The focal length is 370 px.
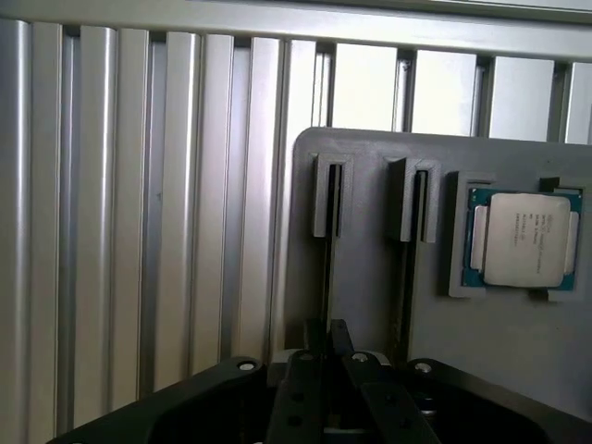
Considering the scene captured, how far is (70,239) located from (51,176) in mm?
31

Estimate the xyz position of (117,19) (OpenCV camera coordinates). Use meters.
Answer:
(-0.083, -0.096, 0.167)

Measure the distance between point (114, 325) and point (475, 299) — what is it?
176 mm

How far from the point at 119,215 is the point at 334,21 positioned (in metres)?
0.138

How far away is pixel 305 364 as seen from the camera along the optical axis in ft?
0.347

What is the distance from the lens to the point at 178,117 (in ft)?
0.565

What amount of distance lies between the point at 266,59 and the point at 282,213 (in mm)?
74

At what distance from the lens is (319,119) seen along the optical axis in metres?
0.176

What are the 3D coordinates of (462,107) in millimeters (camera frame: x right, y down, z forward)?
(82, -58, 177)

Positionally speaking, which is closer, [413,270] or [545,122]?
[413,270]

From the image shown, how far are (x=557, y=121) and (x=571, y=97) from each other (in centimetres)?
1.3

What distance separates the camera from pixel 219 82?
6.79 inches

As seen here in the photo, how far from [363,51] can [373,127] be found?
36 mm

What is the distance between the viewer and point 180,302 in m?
0.177

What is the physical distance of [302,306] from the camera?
0.569ft

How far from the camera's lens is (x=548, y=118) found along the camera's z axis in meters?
0.180

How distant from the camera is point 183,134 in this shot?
0.567 feet

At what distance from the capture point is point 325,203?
0.151 m

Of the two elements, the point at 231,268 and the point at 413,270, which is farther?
the point at 231,268

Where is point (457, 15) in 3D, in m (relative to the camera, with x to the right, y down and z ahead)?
(0.080, -0.104, 0.178)
